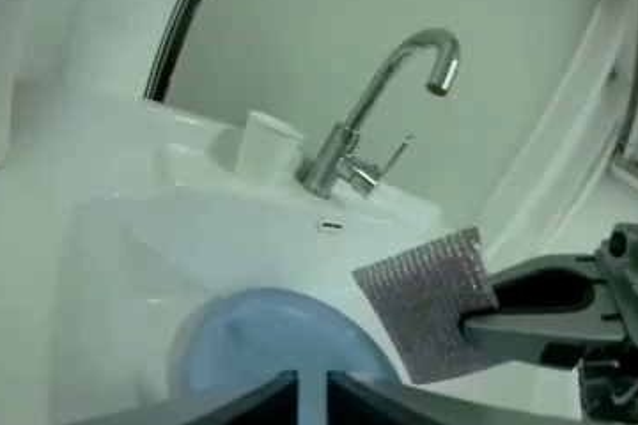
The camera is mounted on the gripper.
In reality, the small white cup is 6.6 cm wide.
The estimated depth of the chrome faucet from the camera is 37.0 cm.
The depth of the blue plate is 28.5 cm.
